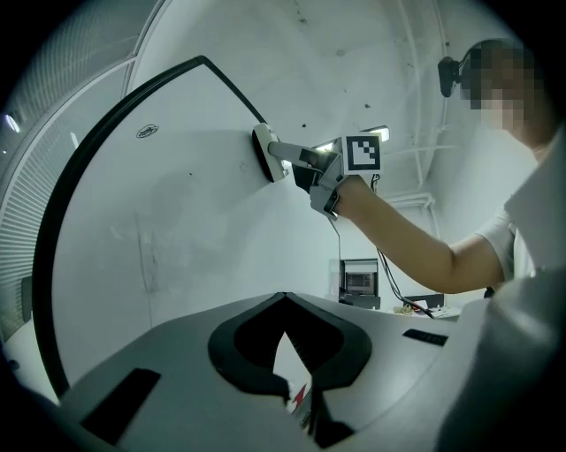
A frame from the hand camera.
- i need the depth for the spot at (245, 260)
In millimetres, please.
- I'd estimate 195 millimetres.
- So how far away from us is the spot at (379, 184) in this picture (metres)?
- About 2.156 metres.
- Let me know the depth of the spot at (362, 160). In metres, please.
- Approximately 0.171 metres.
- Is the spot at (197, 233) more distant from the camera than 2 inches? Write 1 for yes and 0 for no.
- 1
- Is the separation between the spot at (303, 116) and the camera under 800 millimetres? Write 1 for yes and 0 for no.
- 0
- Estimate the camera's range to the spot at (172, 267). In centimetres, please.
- Approximately 10.8 centimetres.
